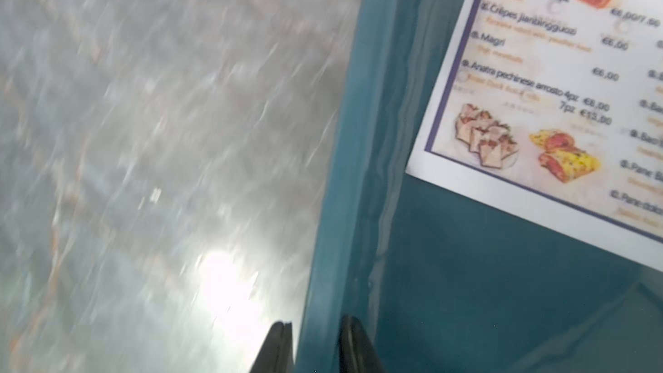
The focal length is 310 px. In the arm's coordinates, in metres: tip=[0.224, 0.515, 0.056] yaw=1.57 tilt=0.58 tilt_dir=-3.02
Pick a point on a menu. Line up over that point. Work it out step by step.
Menu: pixel (591, 121)
Spot straight below the gripper: (316, 334)
Offset right in the image ≈ 0.107 m
Offset up in the image ≈ 0.069 m
Image right, in the arm's axes = (cos(yaw), sin(yaw)) = (cos(1.57), sin(1.57)) = (0.001, 1.000)
Image up, in the arm's axes = (-sin(yaw), cos(yaw)) = (-1.000, 0.001)
Move = offset right * image right + offset up * image up = 0.107 * (0.001, 1.000) + 0.069 * (-1.000, 0.001) = (-0.069, 0.107) m
Target = tip + move = (0.224, 0.515) + (-0.069, 0.107) = (0.155, 0.622) m
Distance to move = sqrt((-0.069)^2 + 0.107^2) = 0.127 m
Lined up already (within 0.02 m)? 0.127 >= 0.02, so no
